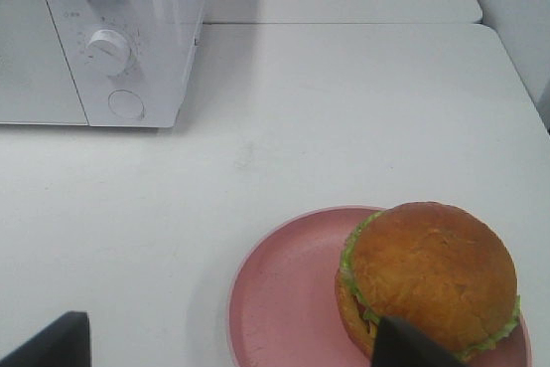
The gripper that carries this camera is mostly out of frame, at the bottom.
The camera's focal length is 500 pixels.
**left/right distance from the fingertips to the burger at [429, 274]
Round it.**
Right by 12 centimetres

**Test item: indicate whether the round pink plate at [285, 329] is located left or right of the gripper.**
Right

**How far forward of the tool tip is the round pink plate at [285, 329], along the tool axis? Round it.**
22 centimetres

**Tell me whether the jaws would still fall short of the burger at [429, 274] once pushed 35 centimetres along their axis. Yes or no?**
No

